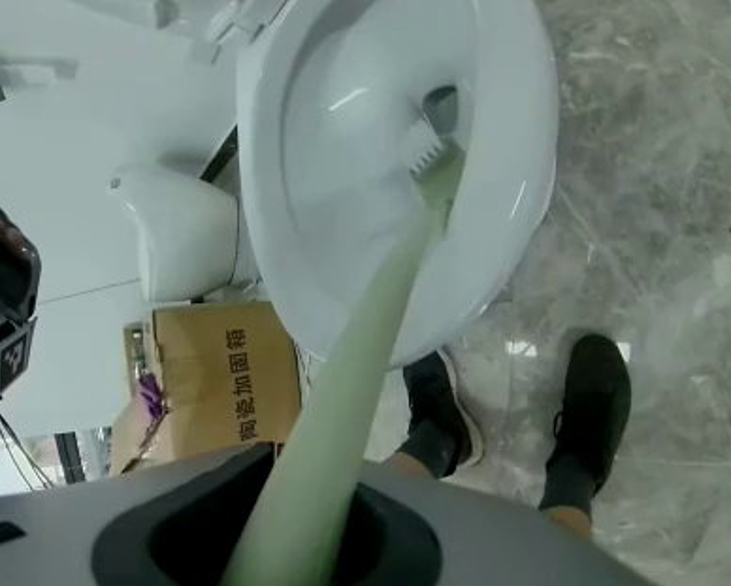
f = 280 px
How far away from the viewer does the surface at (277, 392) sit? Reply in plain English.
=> Its depth is about 853 millimeters.
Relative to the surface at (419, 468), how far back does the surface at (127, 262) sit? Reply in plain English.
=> Something like 919 millimeters.
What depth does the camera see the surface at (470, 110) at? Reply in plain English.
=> I'd estimate 353 millimeters.
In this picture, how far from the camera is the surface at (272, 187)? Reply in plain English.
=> I'd say 331 millimeters.
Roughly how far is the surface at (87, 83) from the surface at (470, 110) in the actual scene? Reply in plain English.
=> It comes to 1127 millimeters.
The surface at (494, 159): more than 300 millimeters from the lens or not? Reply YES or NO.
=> NO
